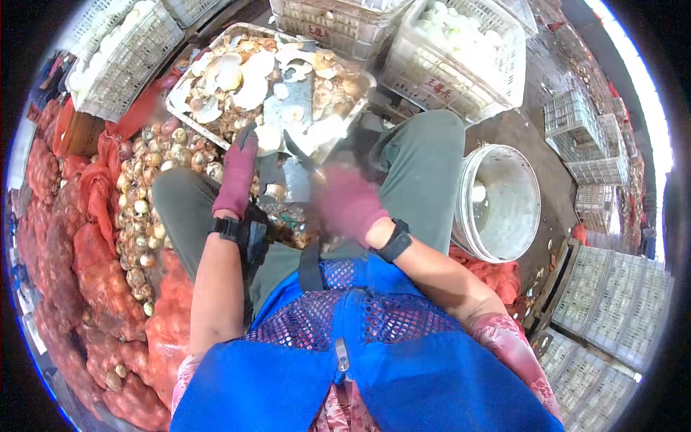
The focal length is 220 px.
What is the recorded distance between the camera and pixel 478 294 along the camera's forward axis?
10.17 inches

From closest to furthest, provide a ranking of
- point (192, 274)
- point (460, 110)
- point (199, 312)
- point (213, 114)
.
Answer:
point (199, 312)
point (192, 274)
point (213, 114)
point (460, 110)

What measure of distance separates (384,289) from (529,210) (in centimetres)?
57.3

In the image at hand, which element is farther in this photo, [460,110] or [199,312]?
[460,110]

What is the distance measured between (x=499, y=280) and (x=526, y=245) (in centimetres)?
29.4

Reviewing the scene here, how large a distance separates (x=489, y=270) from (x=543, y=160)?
711 mm

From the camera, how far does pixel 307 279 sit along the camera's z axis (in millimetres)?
290

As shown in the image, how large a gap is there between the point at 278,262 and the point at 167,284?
604mm

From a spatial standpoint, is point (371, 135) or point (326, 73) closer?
point (326, 73)

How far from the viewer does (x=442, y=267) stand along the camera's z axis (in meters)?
0.283

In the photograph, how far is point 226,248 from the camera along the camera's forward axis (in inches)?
11.69

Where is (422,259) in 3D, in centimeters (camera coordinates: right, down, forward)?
(11.2, 5.4, 29.1)

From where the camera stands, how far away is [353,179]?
1.051 feet

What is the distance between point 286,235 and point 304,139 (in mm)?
398

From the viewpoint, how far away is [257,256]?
1.163 ft

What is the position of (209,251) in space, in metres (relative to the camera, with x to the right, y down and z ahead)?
(-0.197, 0.047, 0.284)

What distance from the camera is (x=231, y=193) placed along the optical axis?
31.7 centimetres

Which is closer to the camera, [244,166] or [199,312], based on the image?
[199,312]

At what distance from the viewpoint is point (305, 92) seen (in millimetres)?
432

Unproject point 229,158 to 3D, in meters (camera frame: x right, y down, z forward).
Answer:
(-0.188, -0.103, 0.325)

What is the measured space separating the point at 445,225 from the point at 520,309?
1007 millimetres

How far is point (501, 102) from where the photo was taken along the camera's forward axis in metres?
0.374

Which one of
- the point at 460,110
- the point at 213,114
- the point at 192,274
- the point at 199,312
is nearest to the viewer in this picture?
the point at 199,312
